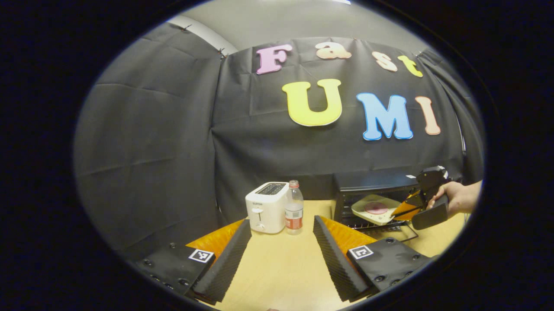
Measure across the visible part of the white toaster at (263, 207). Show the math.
Actual size ≈ 13.3 cm
Edges: (246, 207), (285, 207)
Size in pixels = 285 - 246 = 39 px
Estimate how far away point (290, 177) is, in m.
0.79
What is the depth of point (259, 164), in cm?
81.7
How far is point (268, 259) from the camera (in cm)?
31.5
